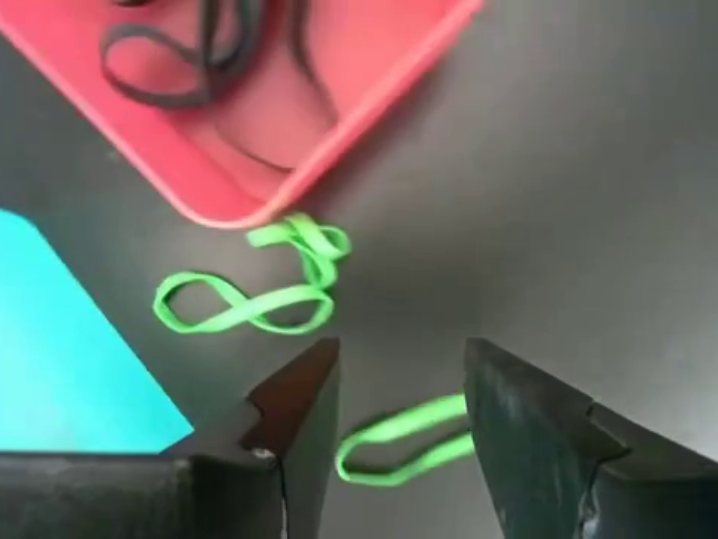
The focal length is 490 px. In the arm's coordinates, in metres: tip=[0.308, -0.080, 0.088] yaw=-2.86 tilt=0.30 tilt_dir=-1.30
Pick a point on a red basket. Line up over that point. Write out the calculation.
Red basket: pixel (379, 39)
Spot straight below the gripper: (366, 309)
Offset right in the image ≈ 0.005 m
Offset up in the image ≈ 0.111 m
Image right, in the arm's axes = (cos(yaw), sin(yaw)) = (cos(-2.86), sin(-2.86)) = (-0.961, -0.278)
Image up, in the arm's axes = (-sin(yaw), cos(yaw)) = (0.278, -0.961)
Move = offset right × image right + offset up × image up = 0.005 × (-0.961, -0.278) + 0.111 × (0.278, -0.961) = (0.026, -0.108) m
Goal = tip + move = (0.308, -0.080) + (0.026, -0.108) = (0.334, -0.188) m
Distance to move = √(0.026² + (-0.108)²) = 0.111 m
Lined up before the move (within 0.02 m)? 0.111 ≥ 0.02, so no
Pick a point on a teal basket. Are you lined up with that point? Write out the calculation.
Teal basket: pixel (60, 387)
Spot straight below the gripper: (366, 309)
Offset right in the image ≈ -0.125 m
Offset up in the image ≈ -0.030 m
Image right, in the arm's axes = (cos(yaw), sin(yaw)) = (cos(-2.86), sin(-2.86)) = (-0.961, -0.278)
Image up, in the arm's axes = (-sin(yaw), cos(yaw)) = (0.278, -0.961)
Move = offset right × image right + offset up × image up = -0.125 × (-0.961, -0.278) + (-0.030) × (0.278, -0.961) = (0.112, 0.064) m
Goal = tip + move = (0.308, -0.080) + (0.112, 0.064) = (0.420, -0.016) m
Distance to move = √(0.112² + 0.064²) = 0.129 m
Lined up (within 0.02 m)? 0.129 ≥ 0.02, so no
